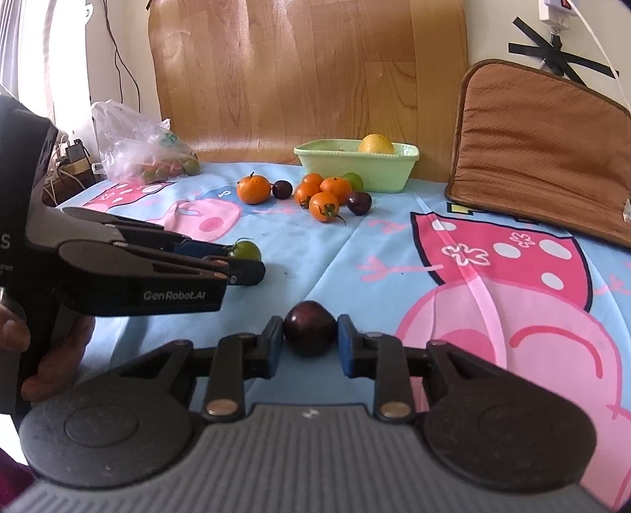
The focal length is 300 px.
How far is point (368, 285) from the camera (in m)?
0.20
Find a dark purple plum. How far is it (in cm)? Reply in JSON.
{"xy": [310, 328], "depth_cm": 13.4}
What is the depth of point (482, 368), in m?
0.07
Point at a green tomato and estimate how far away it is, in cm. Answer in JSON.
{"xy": [247, 249], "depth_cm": 21.1}
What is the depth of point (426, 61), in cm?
36.9
